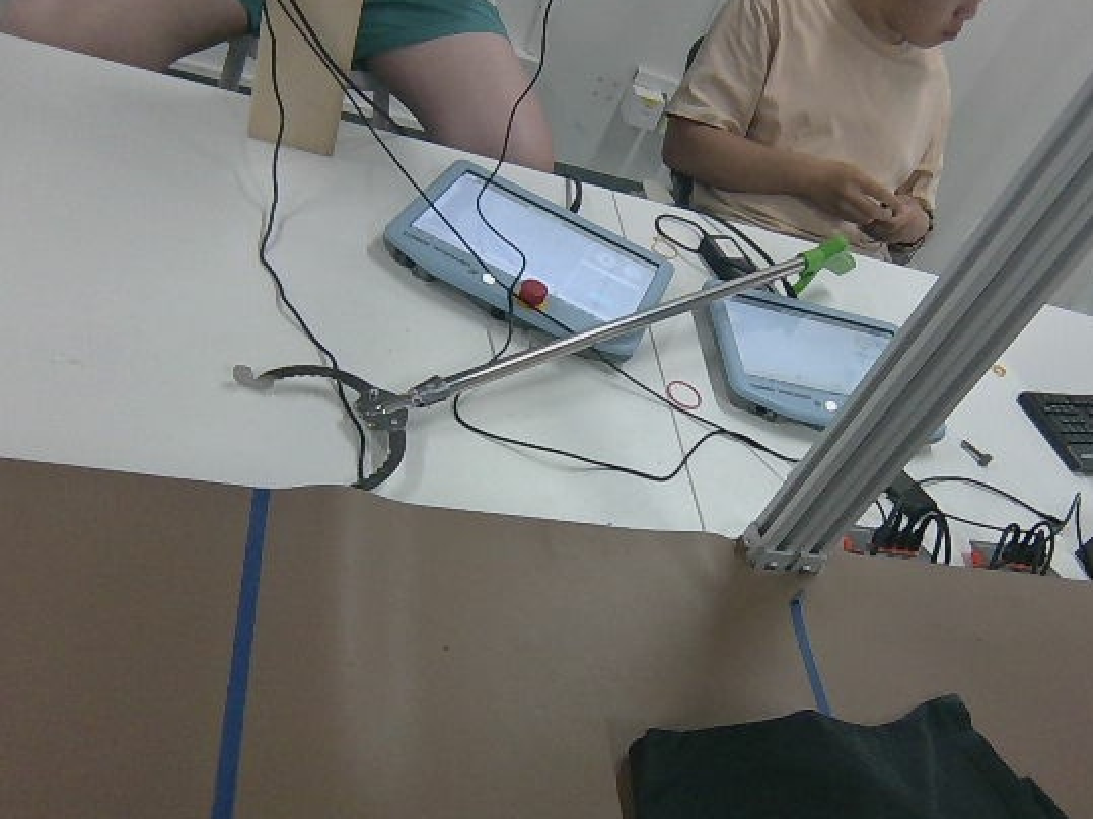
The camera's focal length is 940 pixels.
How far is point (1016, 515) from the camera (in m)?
1.149
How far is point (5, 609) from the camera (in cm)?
51.0
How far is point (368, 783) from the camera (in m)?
0.525
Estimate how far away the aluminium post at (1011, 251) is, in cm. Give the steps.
Actual size ≈ 6.2 cm
Opposite edges: (980, 225), (1056, 289)
Apparent size = √((1056 - 980)² + (289 - 225)²) = 99 px
Depth = focal length · actual size / apparent size = 940 · 6.2 / 99 = 58.9 cm
